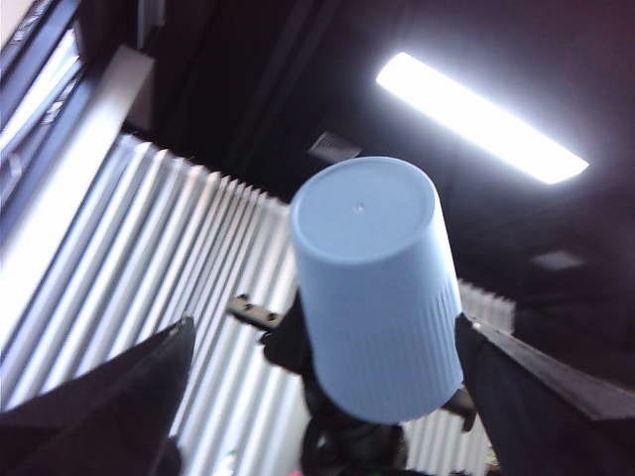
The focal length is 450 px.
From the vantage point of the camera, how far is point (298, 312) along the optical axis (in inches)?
10.64

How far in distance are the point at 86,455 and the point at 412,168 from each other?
0.446 feet

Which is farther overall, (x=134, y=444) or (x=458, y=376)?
(x=458, y=376)

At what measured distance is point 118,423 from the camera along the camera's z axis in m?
0.092

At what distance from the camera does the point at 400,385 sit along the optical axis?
17.2 centimetres

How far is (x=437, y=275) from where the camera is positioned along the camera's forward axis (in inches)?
6.24

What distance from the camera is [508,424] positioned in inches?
4.06

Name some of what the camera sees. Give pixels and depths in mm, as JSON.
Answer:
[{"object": "pale cup", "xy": [376, 288], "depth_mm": 153}]

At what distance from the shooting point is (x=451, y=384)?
176 mm

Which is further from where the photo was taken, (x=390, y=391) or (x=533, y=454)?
(x=390, y=391)

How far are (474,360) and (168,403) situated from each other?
0.257 ft

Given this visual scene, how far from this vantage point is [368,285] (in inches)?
6.01

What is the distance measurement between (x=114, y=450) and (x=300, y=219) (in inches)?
3.89

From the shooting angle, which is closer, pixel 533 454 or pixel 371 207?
pixel 533 454

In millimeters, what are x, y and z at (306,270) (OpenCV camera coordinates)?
(-7, 12, 165)

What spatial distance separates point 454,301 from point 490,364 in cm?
6.2

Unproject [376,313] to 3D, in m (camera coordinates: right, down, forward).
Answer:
(0.018, 0.026, 0.158)

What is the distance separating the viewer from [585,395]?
85 mm
